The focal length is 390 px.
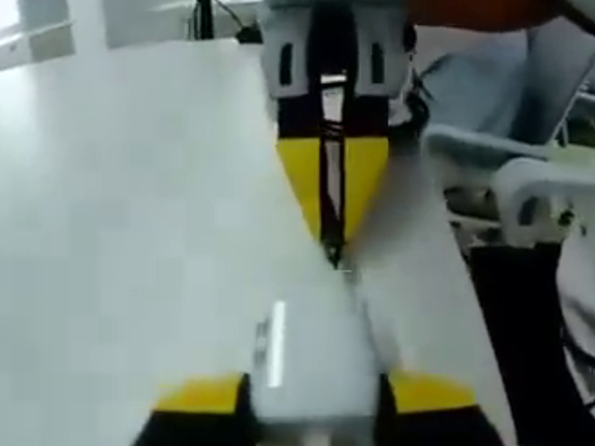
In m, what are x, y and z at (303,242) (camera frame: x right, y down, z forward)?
(0.003, 0.010, 0.200)

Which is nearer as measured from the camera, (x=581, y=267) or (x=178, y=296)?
(x=178, y=296)

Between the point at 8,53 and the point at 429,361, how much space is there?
3371mm

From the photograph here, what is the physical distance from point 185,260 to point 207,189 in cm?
6.7

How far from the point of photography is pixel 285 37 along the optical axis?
192 millimetres

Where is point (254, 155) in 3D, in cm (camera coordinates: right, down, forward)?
(-3.2, -5.1, 28.2)

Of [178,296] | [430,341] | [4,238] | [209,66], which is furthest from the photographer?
[209,66]

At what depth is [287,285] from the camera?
17.5cm

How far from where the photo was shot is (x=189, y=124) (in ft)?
1.098

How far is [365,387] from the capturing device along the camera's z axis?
94 millimetres

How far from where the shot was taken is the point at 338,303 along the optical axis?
12.1 cm

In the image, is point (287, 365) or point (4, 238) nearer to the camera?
point (287, 365)

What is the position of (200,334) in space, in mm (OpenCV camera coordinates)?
(-41, 47, 152)

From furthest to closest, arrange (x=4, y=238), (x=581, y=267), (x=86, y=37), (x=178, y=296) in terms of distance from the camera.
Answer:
(x=86, y=37)
(x=581, y=267)
(x=4, y=238)
(x=178, y=296)

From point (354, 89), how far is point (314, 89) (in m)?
0.021

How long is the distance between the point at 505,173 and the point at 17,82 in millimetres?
904

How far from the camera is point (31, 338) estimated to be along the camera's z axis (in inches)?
5.60

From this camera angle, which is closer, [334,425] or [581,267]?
[334,425]

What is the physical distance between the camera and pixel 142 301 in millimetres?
165

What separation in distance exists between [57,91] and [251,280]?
0.524 meters

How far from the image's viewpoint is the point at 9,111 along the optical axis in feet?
1.422

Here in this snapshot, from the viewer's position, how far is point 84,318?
15.5 centimetres

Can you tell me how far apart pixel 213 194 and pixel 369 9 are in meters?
0.147
